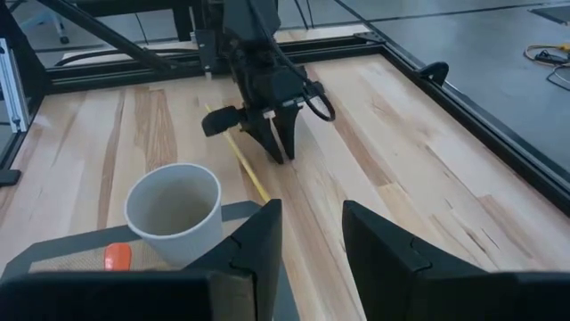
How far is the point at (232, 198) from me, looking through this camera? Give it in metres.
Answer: Roughly 0.386 m
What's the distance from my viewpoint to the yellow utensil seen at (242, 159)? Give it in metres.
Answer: Roughly 0.439 m
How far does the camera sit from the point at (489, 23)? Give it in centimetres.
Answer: Roughly 358.0 cm
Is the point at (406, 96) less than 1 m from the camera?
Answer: Yep
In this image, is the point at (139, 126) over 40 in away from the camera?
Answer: Nope
